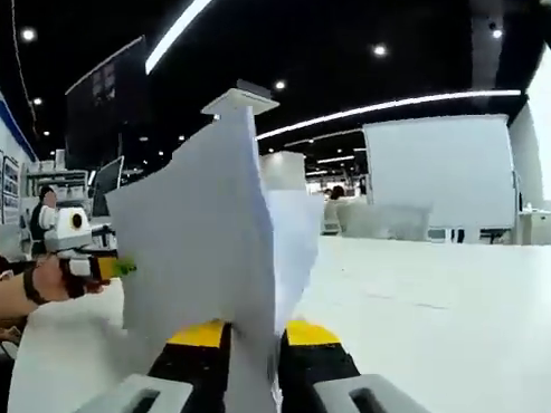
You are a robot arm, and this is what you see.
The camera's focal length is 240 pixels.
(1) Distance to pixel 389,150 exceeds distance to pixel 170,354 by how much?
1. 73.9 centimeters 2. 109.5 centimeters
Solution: 2
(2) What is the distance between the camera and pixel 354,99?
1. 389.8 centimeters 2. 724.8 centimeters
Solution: 1
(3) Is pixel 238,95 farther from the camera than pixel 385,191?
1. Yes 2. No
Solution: 1
